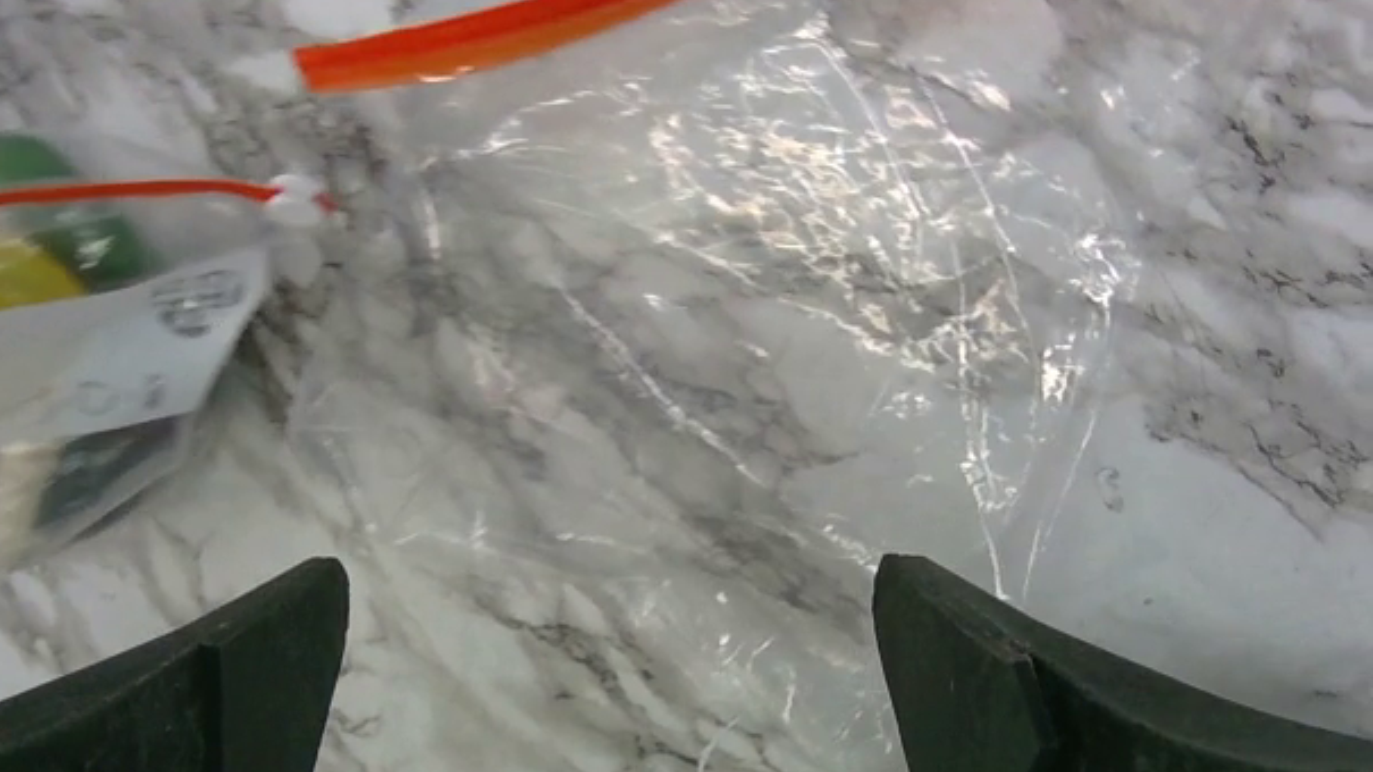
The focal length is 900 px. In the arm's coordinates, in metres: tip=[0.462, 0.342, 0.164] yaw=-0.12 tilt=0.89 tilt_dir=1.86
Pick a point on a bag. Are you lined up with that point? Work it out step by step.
Bag: pixel (94, 287)
Going straight down, the gripper lands at: (820, 484)
Gap right in the image: about -0.202 m
Gap up in the image: about 0.062 m
Image right, in the arm's axes = (cos(yaw), sin(yaw)) = (cos(-0.12), sin(-0.12)) = (0.993, -0.120)
Image up, in the arm's axes = (-sin(yaw), cos(yaw)) = (0.120, 0.993)
Move = gap right * image right + gap up * image up = -0.202 * (0.993, -0.120) + 0.062 * (0.120, 0.993) = (-0.193, 0.086) m
Goal = tip + move = (0.462, 0.342) + (-0.193, 0.086) = (0.269, 0.428) m
Distance to move = sqrt((-0.193)^2 + 0.086^2) = 0.211 m
Lined up (within 0.02 m)? 0.211 >= 0.02, so no
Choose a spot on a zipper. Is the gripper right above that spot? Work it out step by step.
Zipper: pixel (534, 26)
Going straight down, the gripper lands at: (820, 484)
Gap right in the image: about -0.093 m
Gap up in the image: about 0.149 m
Image right, in the arm's axes = (cos(yaw), sin(yaw)) = (cos(-0.12), sin(-0.12)) = (0.993, -0.120)
Image up, in the arm's axes = (-sin(yaw), cos(yaw)) = (0.120, 0.993)
Move = gap right * image right + gap up * image up = -0.093 * (0.993, -0.120) + 0.149 * (0.120, 0.993) = (-0.074, 0.159) m
Goal = tip + move = (0.462, 0.342) + (-0.074, 0.159) = (0.388, 0.501) m
Distance to move = sqrt((-0.074)^2 + 0.159^2) = 0.175 m
Lined up (within 0.02 m)? 0.175 >= 0.02, so no
